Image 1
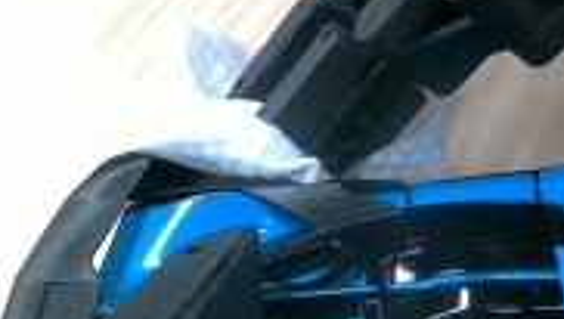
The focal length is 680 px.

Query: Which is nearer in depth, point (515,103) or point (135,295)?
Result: point (135,295)
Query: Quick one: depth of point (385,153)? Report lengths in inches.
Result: around 5.3 inches
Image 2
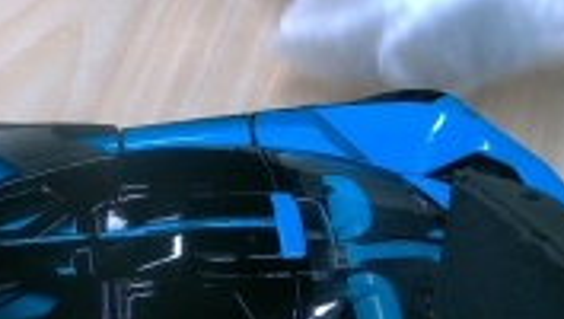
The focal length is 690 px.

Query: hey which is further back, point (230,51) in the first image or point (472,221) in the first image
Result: point (230,51) in the first image
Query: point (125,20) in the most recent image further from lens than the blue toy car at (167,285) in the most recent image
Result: yes
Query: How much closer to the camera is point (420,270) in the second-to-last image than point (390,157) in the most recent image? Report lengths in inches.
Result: 0.9 inches
